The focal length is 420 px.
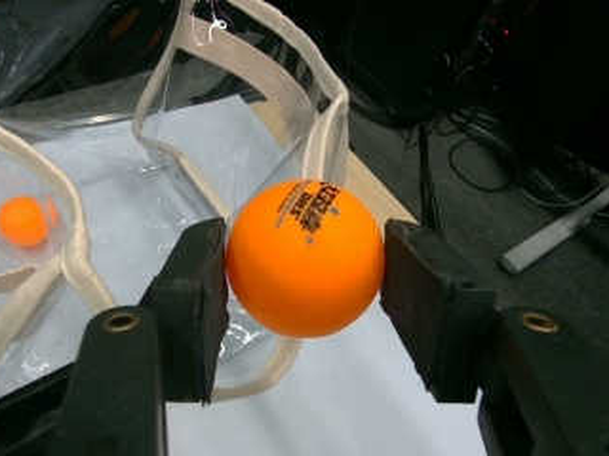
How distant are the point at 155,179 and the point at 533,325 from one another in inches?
14.76

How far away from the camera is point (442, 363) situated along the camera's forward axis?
0.246ft

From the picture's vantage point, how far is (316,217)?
88mm

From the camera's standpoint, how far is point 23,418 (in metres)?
0.06

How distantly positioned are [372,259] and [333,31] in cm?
144.5

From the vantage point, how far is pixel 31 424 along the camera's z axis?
59mm

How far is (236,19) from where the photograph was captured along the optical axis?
301mm

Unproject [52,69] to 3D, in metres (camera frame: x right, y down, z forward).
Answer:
(-0.166, -0.105, 0.258)

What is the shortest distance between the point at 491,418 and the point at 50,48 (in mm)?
303

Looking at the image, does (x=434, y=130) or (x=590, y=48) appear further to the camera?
(x=434, y=130)

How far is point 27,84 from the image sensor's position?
10.10 inches

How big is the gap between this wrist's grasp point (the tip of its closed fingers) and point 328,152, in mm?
89

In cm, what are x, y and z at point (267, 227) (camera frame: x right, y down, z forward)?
(-0.8, 0.0, 8.8)

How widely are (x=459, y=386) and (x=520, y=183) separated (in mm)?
1728

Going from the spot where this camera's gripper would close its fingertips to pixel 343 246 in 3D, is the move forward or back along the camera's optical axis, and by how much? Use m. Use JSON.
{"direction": "back", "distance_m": 0.026}

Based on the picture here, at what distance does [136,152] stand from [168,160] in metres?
0.03

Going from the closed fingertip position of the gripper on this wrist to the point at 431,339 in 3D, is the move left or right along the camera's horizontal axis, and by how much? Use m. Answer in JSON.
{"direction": "right", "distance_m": 0.023}

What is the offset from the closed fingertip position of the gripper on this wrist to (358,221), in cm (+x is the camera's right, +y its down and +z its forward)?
(1.2, -0.8, -2.0)

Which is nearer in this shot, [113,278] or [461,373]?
[461,373]

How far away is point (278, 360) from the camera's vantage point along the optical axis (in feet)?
0.51

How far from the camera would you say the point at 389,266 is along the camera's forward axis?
0.10 metres

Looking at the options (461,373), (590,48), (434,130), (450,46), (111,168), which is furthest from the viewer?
(434,130)

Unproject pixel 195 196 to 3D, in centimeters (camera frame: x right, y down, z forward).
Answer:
(-10.6, -3.0, 39.2)

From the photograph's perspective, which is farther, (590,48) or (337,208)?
(590,48)

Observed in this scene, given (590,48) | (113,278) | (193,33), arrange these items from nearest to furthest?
(193,33) < (113,278) < (590,48)

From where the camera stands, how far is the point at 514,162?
5.395 ft
